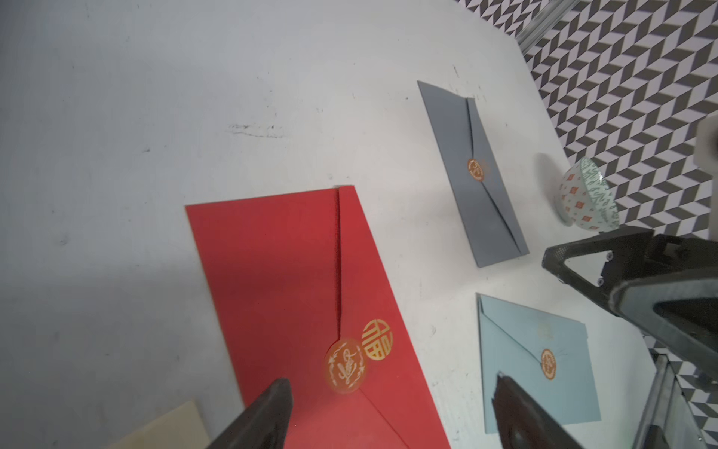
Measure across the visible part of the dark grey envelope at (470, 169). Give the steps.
Actual span ≈ 23.0 cm
Edges: (441, 88), (503, 260)
Apparent span = √((503 − 441)² + (260 − 88)²) = 183 px
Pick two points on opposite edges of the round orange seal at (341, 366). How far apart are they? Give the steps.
Actual span ≈ 2.9 cm
Edges: (324, 370), (365, 361)
Apparent span = √((365 − 324)² + (370 − 361)²) = 42 px
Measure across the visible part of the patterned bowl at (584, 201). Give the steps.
Actual span ≈ 9.5 cm
Edges: (558, 211), (608, 189)
Apparent span = √((608 − 558)² + (211 − 189)²) = 55 px
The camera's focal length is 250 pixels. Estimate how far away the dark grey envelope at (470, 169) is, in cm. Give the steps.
Depth = focal length × actual span ÷ apparent span = 250 × 23.0 ÷ 183 = 31.4 cm
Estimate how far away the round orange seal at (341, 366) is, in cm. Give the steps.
Depth = focal length × actual span ÷ apparent span = 250 × 2.9 ÷ 42 = 17.3 cm
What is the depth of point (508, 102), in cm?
46.3
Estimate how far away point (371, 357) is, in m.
0.178
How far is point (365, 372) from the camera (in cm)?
17.3
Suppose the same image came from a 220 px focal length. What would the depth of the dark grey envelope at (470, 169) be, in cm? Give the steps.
Depth = focal length × actual span ÷ apparent span = 220 × 23.0 ÷ 183 = 27.7 cm
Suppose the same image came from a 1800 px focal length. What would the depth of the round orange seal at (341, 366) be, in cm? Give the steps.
Depth = focal length × actual span ÷ apparent span = 1800 × 2.9 ÷ 42 = 124.3 cm
